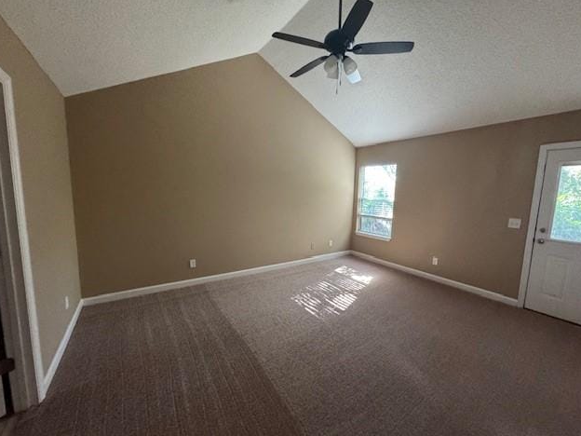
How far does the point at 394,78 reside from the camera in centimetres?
320

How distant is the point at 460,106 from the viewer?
3267mm

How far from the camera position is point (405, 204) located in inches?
178

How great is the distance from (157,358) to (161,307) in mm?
987

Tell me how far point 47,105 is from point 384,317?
3.95 m

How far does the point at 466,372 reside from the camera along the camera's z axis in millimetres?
2039

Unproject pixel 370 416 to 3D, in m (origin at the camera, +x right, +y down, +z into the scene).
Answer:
(0.52, 1.30, 1.62)

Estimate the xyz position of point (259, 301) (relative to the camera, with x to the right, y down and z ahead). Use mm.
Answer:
(-407, 1098, 3287)

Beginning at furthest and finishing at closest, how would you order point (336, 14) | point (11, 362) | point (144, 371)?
point (336, 14), point (144, 371), point (11, 362)

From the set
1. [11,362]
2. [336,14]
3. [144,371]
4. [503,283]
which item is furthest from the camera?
[503,283]

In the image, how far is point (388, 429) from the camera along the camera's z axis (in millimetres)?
1543

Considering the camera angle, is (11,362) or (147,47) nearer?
(11,362)

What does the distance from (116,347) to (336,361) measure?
2025 mm

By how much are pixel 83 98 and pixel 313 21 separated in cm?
276

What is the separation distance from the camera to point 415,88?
3226 millimetres

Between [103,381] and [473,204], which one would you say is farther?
[473,204]

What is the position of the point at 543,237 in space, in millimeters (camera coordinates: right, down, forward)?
(3089, 236, 3022)

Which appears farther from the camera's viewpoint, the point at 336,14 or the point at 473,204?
the point at 473,204

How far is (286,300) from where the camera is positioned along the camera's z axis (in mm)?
3308

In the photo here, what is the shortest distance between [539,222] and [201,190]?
174 inches

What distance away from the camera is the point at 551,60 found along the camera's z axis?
2.32 metres

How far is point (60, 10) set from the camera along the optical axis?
5.39 ft

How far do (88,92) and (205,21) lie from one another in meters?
1.71
